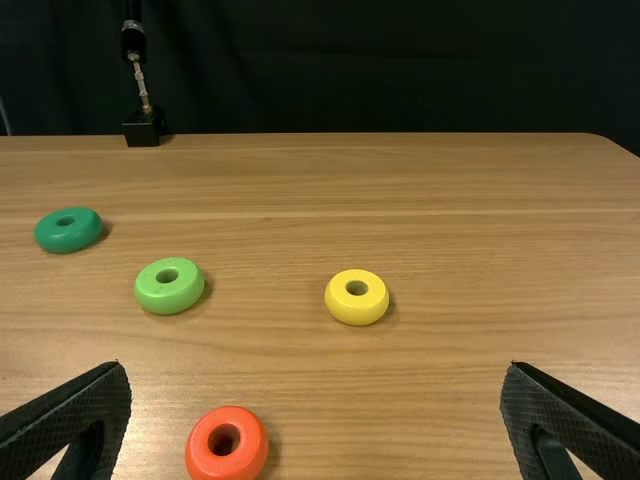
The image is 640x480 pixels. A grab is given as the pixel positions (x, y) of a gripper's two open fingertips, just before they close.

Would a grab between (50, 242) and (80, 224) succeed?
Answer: No

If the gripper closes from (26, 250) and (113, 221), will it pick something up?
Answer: Yes

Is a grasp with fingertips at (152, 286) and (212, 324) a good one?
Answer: No

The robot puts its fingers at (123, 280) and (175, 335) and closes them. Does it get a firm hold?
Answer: No

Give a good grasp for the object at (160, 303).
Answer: [[124, 306], [216, 278]]

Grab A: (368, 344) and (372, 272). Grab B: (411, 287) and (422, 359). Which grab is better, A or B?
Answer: A

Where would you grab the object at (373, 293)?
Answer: [[312, 298], [400, 308]]

